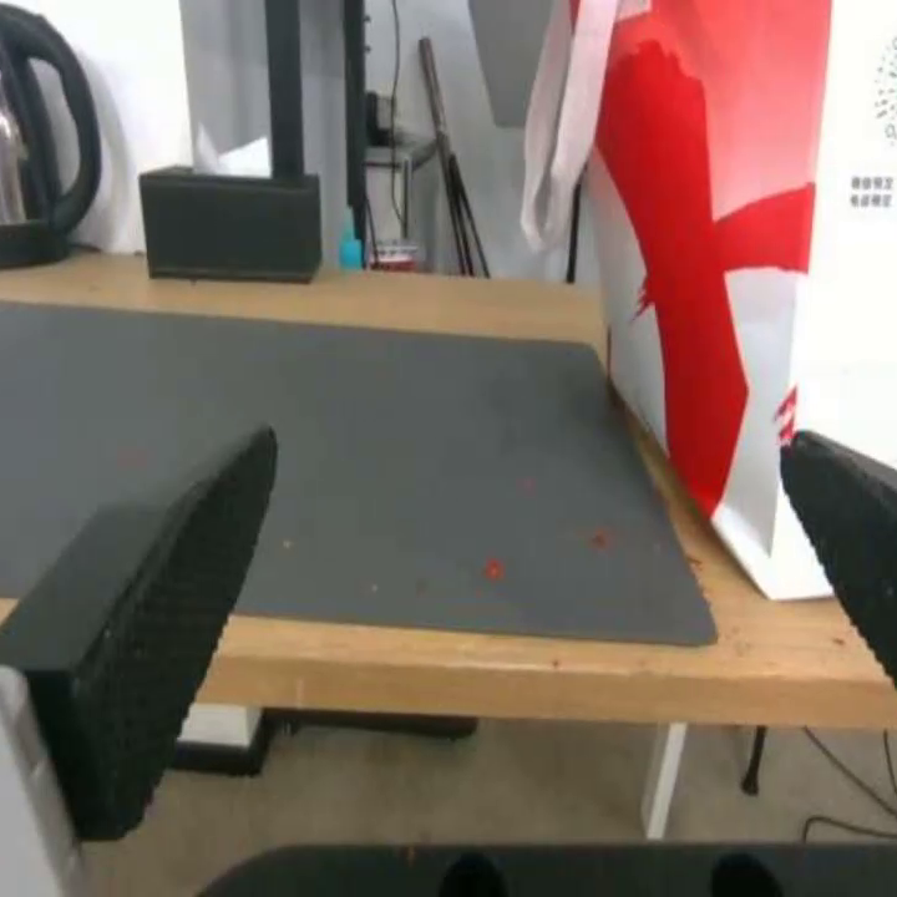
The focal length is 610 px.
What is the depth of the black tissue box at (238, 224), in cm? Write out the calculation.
Real size ≈ 21.4 cm
Edges: (143, 221), (320, 227)
Apparent size = sqrt((320 - 143)^2 + (227 - 221)^2) = 177 px
Distance from the camera = focal length * real size / apparent size = 610 * 21.4 / 177 = 73.8 cm
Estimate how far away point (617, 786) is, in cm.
128.3
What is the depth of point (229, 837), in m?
1.097
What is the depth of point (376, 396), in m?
0.508
